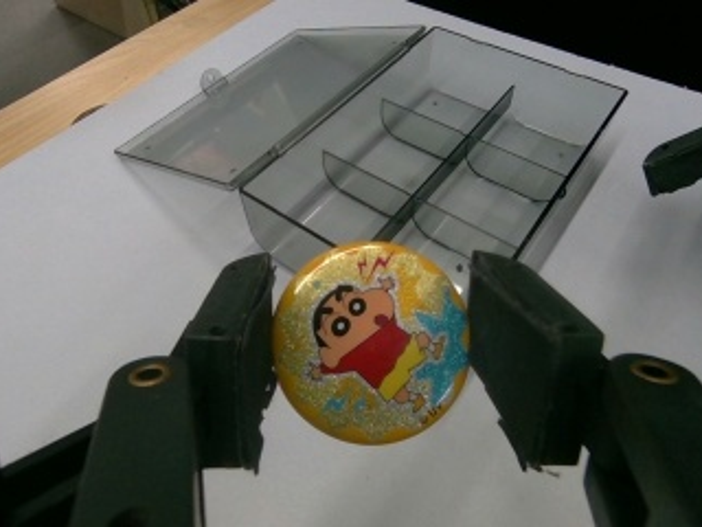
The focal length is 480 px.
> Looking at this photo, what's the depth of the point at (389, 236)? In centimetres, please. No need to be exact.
roughly 25 centimetres
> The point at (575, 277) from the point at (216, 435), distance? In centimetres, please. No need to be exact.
roughly 22 centimetres
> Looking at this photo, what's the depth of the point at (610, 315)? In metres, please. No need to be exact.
roughly 0.23 metres
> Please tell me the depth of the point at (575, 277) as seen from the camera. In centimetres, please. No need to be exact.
roughly 25 centimetres
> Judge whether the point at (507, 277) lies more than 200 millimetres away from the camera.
no
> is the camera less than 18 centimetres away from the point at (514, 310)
yes
